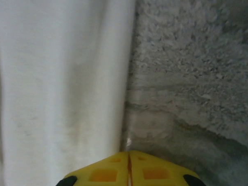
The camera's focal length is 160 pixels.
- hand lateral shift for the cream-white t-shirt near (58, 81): 4.6 cm to the left
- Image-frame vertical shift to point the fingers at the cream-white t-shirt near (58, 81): up
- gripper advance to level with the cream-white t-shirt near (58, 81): 2.8 cm
